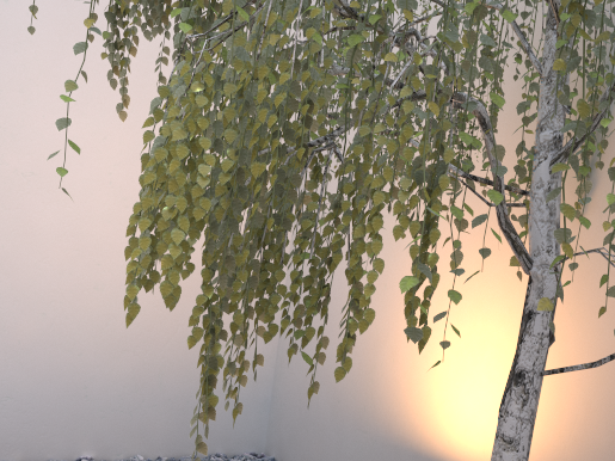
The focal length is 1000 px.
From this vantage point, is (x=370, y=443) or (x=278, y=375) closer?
(x=370, y=443)

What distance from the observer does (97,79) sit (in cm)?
437

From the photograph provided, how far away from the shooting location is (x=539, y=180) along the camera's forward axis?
245 cm

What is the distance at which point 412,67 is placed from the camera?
1572mm

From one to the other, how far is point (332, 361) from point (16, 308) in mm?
1232

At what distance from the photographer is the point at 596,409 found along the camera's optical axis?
2.93 metres

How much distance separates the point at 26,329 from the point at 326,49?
2.75 meters

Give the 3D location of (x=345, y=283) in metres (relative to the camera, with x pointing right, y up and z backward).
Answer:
(0.15, -0.22, -4.33)

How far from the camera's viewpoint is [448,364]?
362cm

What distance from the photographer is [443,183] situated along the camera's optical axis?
1.54 metres

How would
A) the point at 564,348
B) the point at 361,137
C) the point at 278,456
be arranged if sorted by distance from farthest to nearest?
the point at 278,456 → the point at 564,348 → the point at 361,137

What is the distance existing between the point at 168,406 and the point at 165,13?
2.50 m

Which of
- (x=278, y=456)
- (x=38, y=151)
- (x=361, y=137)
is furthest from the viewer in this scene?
(x=278, y=456)

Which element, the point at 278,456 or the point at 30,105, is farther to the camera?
the point at 278,456

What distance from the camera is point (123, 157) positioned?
444cm

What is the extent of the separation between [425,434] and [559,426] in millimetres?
732

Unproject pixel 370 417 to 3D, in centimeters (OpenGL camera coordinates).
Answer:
(25, -75, -404)

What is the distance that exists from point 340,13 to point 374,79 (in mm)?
121

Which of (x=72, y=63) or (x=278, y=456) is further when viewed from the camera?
(x=278, y=456)

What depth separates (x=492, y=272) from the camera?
3468 millimetres

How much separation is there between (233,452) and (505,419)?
2.48 m

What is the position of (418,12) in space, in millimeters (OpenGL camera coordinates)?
(417, 855, -4086)

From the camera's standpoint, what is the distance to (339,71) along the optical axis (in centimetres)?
219
